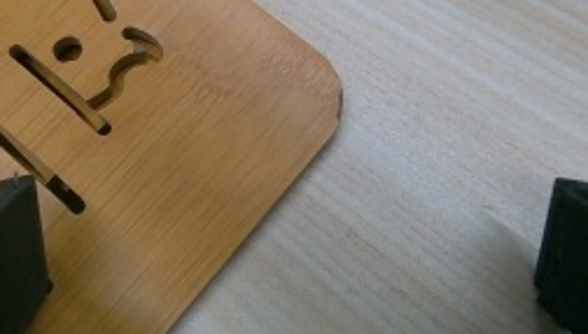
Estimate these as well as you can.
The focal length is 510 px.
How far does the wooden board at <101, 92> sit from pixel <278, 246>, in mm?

48 millimetres

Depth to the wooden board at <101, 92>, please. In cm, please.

10.1 centimetres

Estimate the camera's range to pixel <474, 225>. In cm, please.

10.6 centimetres

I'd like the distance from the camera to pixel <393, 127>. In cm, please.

11.4 centimetres

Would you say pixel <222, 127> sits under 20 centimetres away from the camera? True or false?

true

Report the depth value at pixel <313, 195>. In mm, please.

108 millimetres

